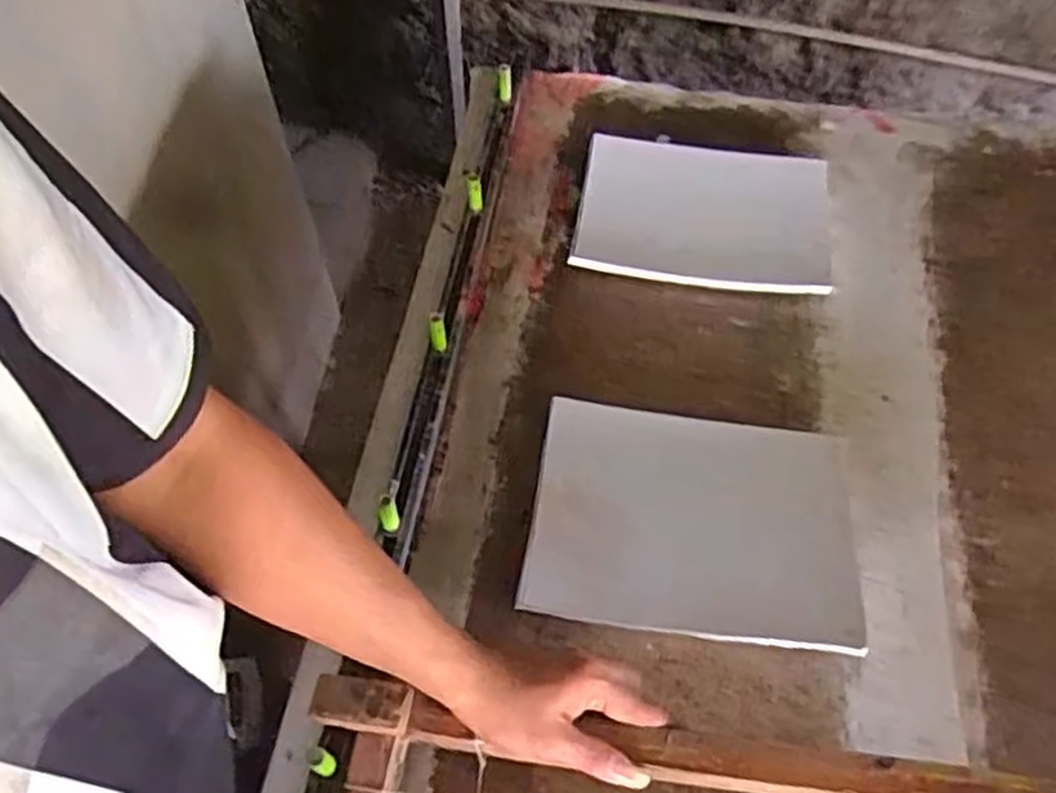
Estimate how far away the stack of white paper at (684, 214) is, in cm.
92.0
